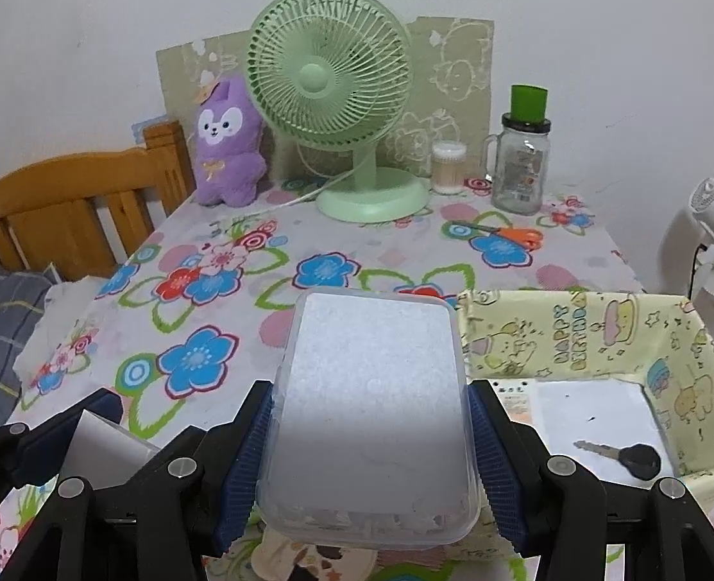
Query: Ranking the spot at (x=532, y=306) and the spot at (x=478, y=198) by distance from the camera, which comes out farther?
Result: The spot at (x=478, y=198).
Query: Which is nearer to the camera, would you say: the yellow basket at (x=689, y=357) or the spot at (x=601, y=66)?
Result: The yellow basket at (x=689, y=357).
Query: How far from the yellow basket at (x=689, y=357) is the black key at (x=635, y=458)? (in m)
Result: Approximately 0.085 meters.
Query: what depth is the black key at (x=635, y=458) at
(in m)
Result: Approximately 0.219 meters.
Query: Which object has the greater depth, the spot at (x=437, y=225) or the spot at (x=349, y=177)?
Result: The spot at (x=349, y=177).
